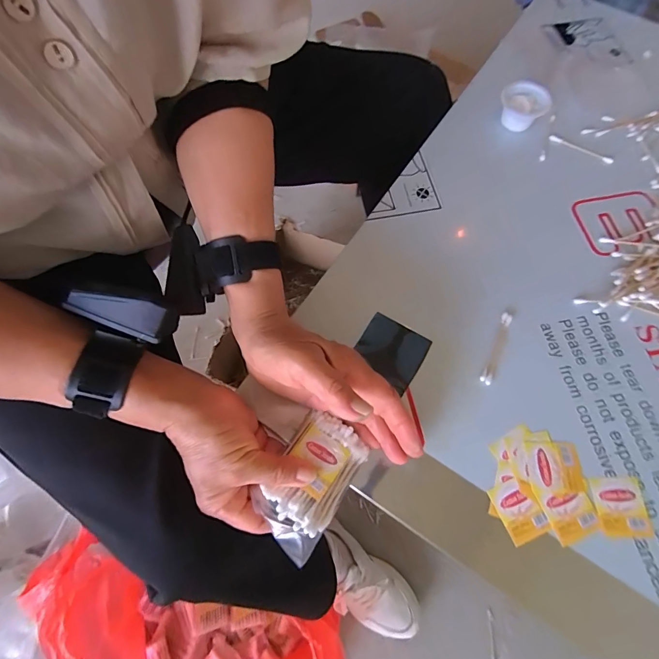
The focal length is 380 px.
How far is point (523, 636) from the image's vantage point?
632 millimetres

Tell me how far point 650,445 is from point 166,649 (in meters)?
0.702

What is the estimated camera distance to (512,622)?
641 mm

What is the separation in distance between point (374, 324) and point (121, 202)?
9.12 inches

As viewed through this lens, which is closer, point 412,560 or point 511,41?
point 511,41

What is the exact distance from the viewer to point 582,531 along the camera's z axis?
0.976ft

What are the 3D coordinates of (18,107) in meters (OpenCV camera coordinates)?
(-0.142, -0.102, 0.175)

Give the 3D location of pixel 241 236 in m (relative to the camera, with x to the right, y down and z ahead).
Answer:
(-0.066, -0.069, 0.285)

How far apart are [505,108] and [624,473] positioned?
39.1cm

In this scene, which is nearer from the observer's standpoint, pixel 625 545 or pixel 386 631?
pixel 625 545

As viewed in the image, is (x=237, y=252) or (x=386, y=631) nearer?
(x=237, y=252)

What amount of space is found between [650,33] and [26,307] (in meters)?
0.775

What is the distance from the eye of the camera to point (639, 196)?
0.419 meters

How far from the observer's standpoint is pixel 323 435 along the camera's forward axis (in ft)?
1.011

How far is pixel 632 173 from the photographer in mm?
431

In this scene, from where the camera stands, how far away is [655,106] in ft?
1.499

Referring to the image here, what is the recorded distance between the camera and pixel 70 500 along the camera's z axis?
0.970 ft

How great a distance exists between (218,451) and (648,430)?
35.5cm

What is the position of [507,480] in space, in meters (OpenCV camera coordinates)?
(0.145, 0.123, 0.311)

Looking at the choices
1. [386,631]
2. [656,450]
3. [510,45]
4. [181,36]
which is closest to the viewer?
[181,36]

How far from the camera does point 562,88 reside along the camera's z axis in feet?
1.549

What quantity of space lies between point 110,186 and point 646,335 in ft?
1.575

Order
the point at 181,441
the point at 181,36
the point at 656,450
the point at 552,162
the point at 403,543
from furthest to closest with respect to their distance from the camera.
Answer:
the point at 403,543
the point at 552,162
the point at 656,450
the point at 181,441
the point at 181,36
